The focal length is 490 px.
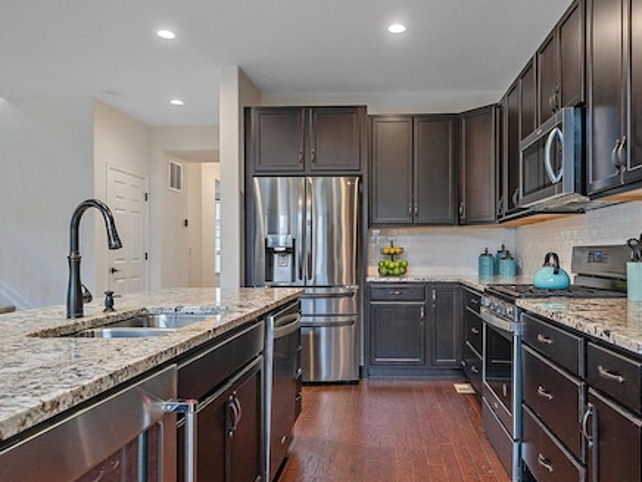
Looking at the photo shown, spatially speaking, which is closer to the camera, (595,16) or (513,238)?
(595,16)

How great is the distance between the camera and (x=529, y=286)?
2.94 meters

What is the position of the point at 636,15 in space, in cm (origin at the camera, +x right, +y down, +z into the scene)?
(121, -87, 182)

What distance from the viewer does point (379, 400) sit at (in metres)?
3.74

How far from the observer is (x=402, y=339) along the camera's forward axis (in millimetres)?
4390

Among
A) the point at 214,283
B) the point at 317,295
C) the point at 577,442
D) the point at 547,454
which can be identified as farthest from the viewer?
the point at 214,283

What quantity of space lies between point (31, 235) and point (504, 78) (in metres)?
5.26

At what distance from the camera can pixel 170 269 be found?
7053mm

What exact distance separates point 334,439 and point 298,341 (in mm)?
637

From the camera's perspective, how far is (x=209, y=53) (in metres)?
4.26

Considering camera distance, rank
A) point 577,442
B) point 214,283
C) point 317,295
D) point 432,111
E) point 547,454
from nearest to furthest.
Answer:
point 577,442
point 547,454
point 317,295
point 432,111
point 214,283

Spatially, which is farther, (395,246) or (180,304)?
(395,246)

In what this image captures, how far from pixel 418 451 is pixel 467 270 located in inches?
102

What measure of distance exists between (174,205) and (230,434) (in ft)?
19.5

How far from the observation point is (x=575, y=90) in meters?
2.41

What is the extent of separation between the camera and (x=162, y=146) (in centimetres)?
696

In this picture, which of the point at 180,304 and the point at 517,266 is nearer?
the point at 180,304

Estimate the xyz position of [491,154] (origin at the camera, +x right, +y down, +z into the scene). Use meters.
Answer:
(1.53, -0.78, 4.33)

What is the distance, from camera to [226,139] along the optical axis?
4.53 m

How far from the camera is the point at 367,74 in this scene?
457cm

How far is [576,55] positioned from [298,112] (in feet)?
8.60

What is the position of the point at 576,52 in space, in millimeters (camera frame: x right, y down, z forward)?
(1286, -946, 2409)

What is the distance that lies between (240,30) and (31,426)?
3.53 metres
